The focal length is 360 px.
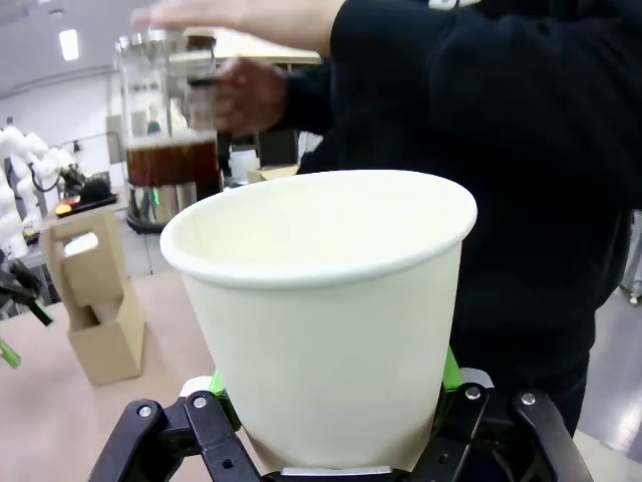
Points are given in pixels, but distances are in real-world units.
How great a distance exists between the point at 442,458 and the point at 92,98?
21.766 feet

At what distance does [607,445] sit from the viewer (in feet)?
3.310

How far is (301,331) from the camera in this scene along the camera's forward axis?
0.067 meters

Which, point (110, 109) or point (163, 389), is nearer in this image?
point (163, 389)

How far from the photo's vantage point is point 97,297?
19.09 inches

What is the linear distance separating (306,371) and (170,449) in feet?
0.186

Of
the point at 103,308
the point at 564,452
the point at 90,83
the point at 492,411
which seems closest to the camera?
the point at 564,452

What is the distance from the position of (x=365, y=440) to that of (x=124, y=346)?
452 millimetres

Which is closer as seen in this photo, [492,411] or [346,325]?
[346,325]

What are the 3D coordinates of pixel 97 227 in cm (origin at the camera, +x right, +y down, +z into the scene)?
(-31.8, -3.0, 45.6)

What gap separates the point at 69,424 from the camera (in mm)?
349

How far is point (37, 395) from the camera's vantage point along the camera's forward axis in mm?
393

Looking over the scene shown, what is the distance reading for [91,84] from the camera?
15.800 ft

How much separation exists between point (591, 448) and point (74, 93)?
23.411 feet

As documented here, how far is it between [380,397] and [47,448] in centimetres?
45.9

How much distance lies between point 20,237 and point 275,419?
2.241 metres

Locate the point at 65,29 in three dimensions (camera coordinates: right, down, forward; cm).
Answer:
(-276.4, -236.9, 275.0)

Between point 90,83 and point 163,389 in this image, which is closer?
point 163,389

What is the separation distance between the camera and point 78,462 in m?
0.294

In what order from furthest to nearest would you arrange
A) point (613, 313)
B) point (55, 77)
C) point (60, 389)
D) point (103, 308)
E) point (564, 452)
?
point (55, 77) → point (613, 313) → point (103, 308) → point (60, 389) → point (564, 452)

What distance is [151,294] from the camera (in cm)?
70.9

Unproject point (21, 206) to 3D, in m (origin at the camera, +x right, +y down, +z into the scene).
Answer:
(-2.276, -0.319, 2.112)

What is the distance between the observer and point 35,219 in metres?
2.169
